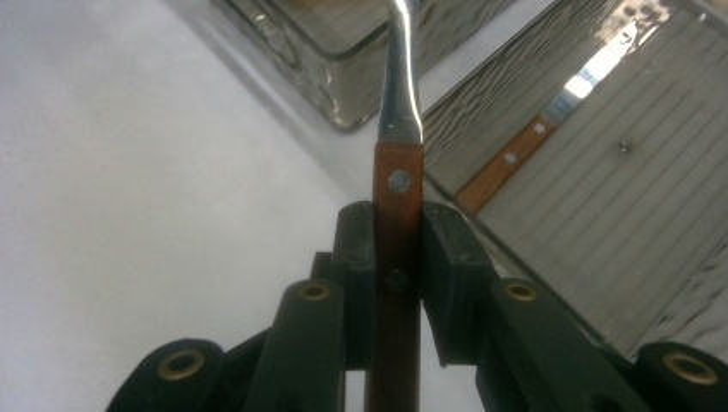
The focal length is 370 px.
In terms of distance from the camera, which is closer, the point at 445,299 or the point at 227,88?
the point at 445,299

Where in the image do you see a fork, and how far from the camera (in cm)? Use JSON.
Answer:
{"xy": [395, 206], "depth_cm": 8.6}

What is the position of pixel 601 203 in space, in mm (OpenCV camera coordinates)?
(141, -2, 219)

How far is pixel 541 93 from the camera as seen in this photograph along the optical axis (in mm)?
237

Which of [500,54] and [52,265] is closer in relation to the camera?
[500,54]

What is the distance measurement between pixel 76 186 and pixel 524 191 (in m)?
0.270

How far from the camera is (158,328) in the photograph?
0.203m

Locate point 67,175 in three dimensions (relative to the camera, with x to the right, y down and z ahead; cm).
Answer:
(-18.1, -1.9, 22.6)

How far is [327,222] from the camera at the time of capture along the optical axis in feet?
0.716

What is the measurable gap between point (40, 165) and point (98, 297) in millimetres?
94

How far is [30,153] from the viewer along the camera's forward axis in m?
0.230

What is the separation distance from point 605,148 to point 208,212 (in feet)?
0.799

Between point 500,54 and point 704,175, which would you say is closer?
point 500,54

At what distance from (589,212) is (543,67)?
0.098 meters

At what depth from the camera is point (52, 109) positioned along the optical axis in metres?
0.239

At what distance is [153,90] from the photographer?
24.2 centimetres

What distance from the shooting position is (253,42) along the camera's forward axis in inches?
9.50

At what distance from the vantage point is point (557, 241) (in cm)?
21.4
